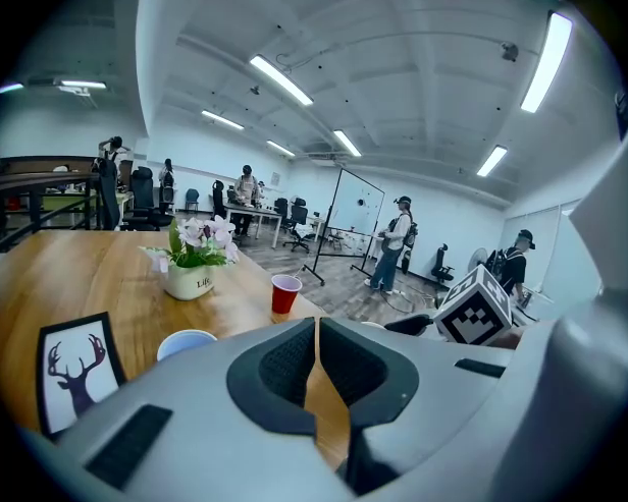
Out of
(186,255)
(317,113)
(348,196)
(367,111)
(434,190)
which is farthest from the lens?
(434,190)

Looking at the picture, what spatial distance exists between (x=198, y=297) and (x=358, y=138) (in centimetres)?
523.8

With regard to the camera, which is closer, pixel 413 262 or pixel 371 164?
pixel 413 262

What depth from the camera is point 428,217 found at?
12.317 ft

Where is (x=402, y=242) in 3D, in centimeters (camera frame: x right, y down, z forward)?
(141.4, -12.3, 226.7)

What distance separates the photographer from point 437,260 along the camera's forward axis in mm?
3527

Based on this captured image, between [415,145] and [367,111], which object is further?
[415,145]

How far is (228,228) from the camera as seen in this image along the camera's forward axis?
0.337 metres

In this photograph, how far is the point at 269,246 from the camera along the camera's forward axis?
338.2 centimetres

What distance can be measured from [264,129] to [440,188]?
5822 mm

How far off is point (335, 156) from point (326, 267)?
166.05 inches

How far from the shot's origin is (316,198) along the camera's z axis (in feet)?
18.415

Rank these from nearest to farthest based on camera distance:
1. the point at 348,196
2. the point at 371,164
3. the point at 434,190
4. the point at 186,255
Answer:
the point at 186,255
the point at 348,196
the point at 434,190
the point at 371,164

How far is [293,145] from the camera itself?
516.3cm

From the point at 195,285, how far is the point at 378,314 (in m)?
2.098

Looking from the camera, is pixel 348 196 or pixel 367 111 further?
pixel 367 111

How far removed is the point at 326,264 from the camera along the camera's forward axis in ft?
10.714

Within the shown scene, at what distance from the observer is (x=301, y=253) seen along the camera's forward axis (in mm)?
3572

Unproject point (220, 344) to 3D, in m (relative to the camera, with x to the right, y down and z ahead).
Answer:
(-0.048, 0.049, 0.066)

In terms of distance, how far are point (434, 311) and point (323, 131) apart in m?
4.977

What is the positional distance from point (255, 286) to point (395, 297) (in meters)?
2.673

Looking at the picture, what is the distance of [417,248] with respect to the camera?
3.938 meters

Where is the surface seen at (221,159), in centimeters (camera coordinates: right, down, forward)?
(-314.0, -309.3, 426.2)
